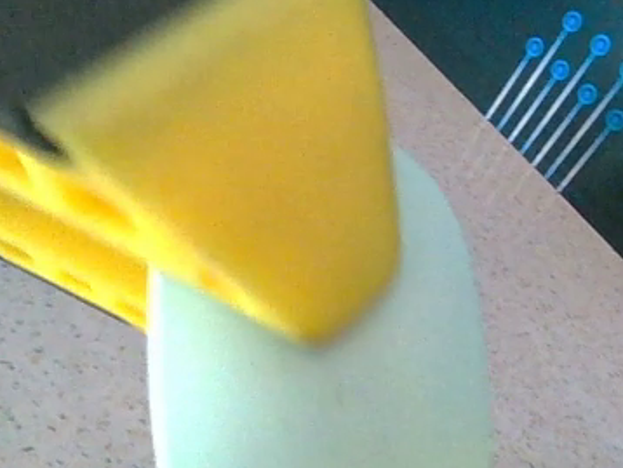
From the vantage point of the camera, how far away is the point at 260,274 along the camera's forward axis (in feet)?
0.216

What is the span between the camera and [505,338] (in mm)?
474

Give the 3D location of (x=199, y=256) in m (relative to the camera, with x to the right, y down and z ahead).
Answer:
(-0.010, 0.002, 0.063)

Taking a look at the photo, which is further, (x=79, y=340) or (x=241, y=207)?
(x=79, y=340)

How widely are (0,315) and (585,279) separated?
1.453ft

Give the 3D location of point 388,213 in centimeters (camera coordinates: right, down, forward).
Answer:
(0.8, -0.2, 7.1)

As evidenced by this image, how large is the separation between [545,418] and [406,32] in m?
0.500

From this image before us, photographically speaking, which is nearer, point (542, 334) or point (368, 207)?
point (368, 207)

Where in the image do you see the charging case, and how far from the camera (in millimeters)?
[314,366], 73 millimeters

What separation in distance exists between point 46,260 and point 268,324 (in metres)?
0.049

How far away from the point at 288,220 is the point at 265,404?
21 mm

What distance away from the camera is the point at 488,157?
0.649 meters

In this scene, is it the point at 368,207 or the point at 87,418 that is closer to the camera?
the point at 368,207

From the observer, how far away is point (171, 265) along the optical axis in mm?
67

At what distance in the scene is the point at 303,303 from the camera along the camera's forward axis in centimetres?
6.9

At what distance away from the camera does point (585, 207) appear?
0.634 metres

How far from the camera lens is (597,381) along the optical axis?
1.558 feet

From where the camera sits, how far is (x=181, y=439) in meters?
0.071
